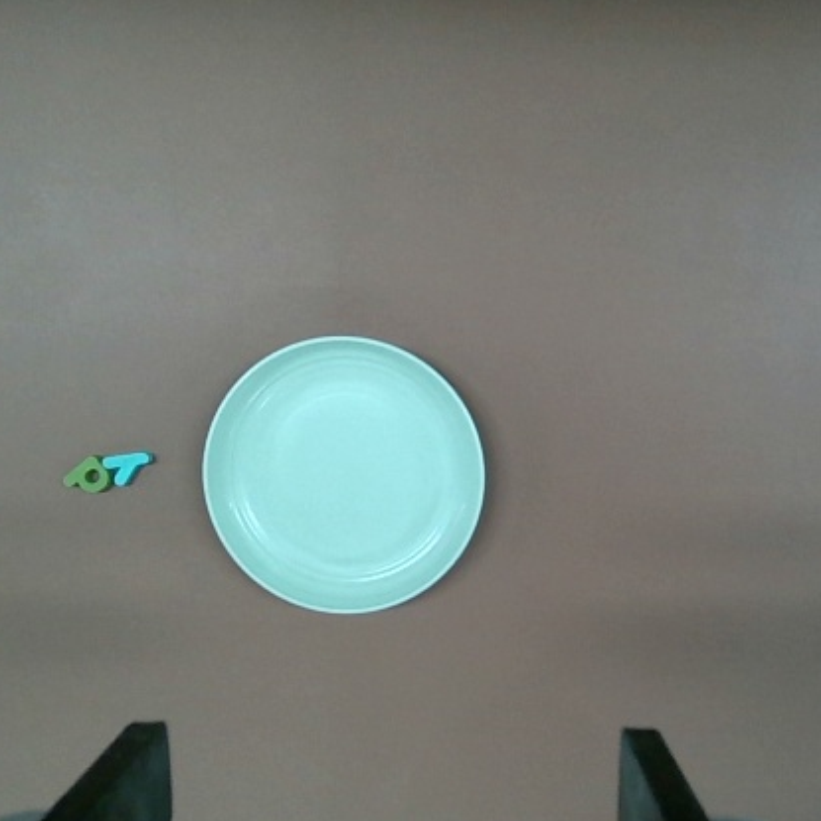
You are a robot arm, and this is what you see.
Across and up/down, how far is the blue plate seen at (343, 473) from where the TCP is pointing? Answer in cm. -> left by 6.5 cm; up by 0.8 cm
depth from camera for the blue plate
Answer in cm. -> ~55.9 cm
